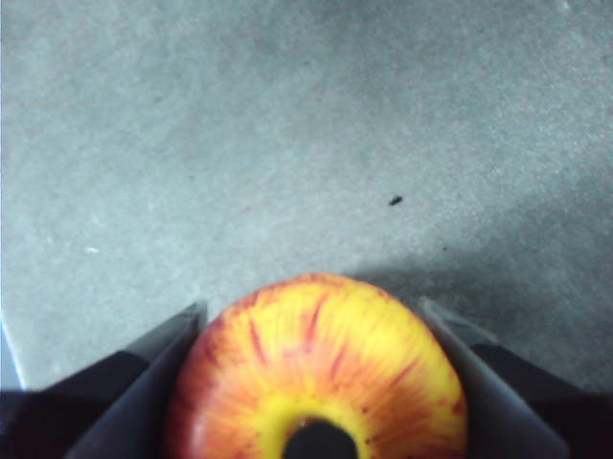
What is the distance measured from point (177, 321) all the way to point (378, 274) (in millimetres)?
71

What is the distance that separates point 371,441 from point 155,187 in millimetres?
126

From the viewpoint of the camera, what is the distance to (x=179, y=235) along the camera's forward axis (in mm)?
163

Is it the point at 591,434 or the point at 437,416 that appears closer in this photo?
the point at 591,434

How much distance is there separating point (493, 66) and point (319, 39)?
6.7cm

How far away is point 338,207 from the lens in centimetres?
15.9

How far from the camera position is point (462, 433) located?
0.288ft

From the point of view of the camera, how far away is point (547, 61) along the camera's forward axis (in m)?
0.160

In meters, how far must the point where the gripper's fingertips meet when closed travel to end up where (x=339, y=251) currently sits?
0.030

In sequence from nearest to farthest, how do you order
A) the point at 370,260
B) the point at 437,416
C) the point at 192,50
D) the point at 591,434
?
the point at 591,434, the point at 437,416, the point at 370,260, the point at 192,50

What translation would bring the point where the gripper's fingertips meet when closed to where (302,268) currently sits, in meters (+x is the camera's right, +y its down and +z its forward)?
(-0.004, -0.011, 0.022)

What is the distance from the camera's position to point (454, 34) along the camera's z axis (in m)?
0.166

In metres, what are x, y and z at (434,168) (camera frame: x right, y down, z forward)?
(0.044, -0.022, 0.157)

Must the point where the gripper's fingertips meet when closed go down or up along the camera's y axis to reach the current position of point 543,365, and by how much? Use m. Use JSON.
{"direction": "down", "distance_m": 0.019}

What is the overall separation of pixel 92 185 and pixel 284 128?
79 millimetres

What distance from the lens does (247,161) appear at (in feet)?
0.542

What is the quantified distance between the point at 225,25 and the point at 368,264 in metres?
0.113

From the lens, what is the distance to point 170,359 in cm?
9.8

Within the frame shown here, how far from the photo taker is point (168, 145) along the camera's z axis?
0.170 meters

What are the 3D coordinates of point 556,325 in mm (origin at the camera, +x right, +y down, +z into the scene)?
(81, 32, 144)

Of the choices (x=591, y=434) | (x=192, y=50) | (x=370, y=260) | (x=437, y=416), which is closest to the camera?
(x=591, y=434)

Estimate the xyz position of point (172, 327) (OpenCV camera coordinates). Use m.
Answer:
(-0.035, 0.025, 0.109)

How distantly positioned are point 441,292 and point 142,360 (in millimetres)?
99

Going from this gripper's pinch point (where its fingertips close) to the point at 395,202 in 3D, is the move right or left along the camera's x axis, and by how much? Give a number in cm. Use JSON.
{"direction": "right", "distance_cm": 3.0}

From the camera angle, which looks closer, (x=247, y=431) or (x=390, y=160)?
(x=247, y=431)

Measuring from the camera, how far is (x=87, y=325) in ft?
0.526

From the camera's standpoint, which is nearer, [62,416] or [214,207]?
[62,416]
